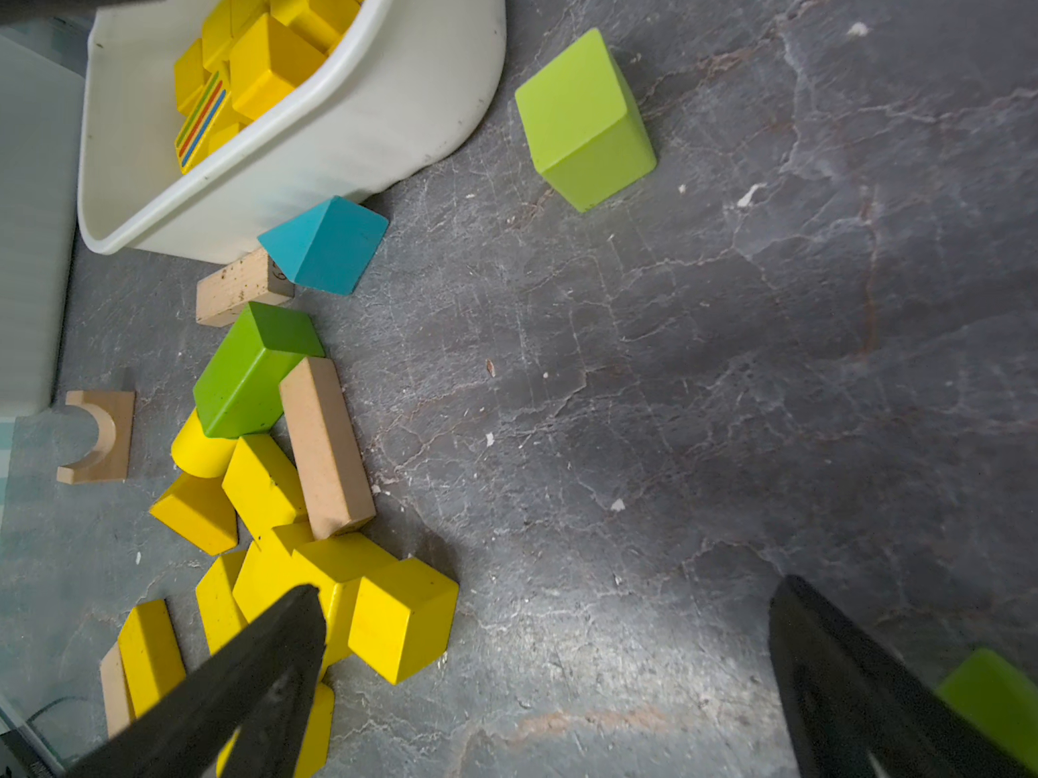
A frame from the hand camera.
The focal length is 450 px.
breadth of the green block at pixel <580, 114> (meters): 0.032
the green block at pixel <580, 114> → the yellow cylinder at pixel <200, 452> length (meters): 0.233
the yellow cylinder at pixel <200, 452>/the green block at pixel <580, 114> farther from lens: yellow cylinder
